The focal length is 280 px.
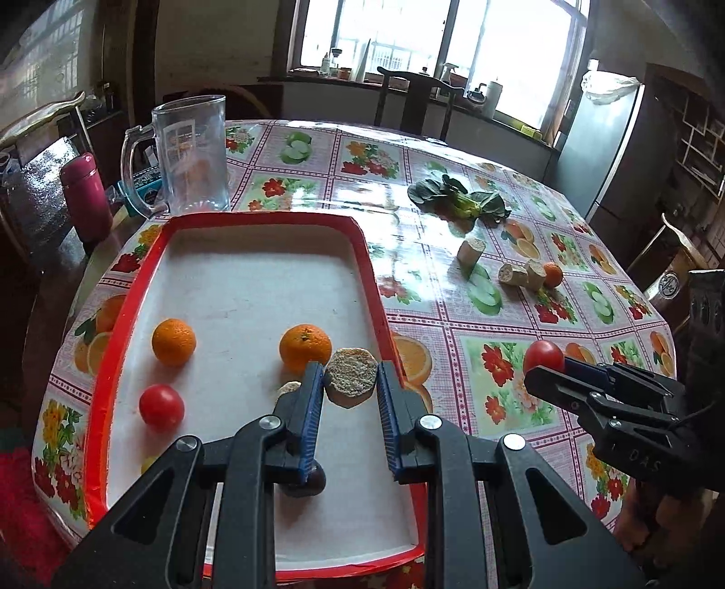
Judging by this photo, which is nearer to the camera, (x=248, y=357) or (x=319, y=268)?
(x=248, y=357)

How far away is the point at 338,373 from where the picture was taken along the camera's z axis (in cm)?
11.3

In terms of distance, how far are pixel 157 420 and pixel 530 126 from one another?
2.135 m

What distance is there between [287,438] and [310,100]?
164.7 cm

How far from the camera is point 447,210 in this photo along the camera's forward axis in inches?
15.40

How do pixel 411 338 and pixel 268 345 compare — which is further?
pixel 411 338

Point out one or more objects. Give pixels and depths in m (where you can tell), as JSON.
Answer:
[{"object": "red-rimmed tray", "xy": [368, 267], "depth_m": 0.242}, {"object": "flowered tablecloth", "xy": [476, 358], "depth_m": 0.226}, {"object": "yellowish fruit", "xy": [147, 462]}]

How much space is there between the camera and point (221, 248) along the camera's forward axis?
0.264 m

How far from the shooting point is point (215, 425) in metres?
0.155

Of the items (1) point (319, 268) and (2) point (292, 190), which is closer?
(1) point (319, 268)

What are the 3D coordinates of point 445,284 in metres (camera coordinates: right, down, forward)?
(0.103, -0.013, 0.284)

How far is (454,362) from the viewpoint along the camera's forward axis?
0.722 ft

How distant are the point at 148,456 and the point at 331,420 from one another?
132 millimetres

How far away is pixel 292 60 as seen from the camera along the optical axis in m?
1.150

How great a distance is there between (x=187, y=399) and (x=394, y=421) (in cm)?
15.3

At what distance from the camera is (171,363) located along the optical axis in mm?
166

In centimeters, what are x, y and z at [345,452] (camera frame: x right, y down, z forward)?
(-0.1, 9.9, 15.9)

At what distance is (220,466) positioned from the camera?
63 millimetres
